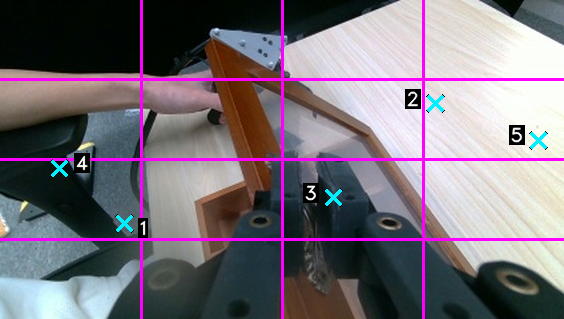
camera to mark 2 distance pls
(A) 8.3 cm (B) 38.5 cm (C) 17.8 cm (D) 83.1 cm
(B)

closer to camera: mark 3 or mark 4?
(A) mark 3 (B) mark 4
(A)

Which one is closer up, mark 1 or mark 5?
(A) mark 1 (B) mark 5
(B)

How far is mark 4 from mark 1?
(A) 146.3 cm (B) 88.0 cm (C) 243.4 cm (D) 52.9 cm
(B)

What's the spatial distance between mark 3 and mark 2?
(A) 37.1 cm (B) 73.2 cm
(A)

